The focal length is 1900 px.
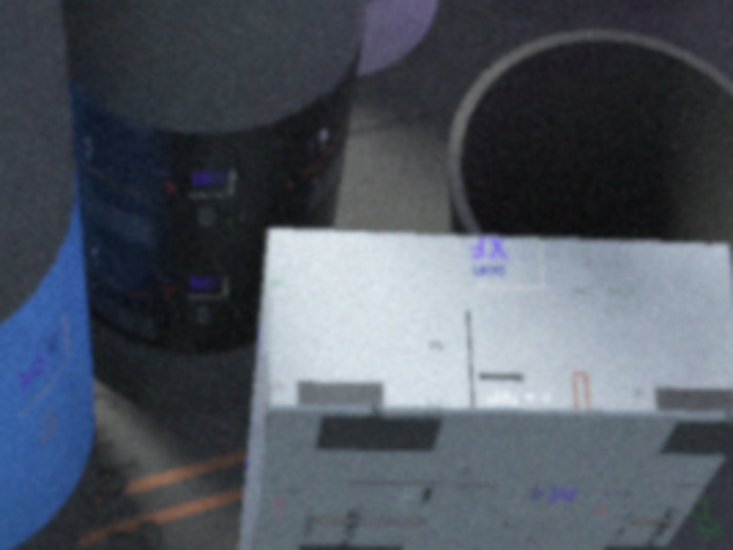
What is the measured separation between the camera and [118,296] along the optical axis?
49.9 cm

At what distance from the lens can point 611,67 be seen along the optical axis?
0.525 metres

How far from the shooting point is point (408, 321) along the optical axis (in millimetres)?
368

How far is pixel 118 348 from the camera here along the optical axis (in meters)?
0.527

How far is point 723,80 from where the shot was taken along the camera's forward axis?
514mm

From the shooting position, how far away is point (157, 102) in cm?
41.4

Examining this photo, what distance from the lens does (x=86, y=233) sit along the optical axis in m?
0.482
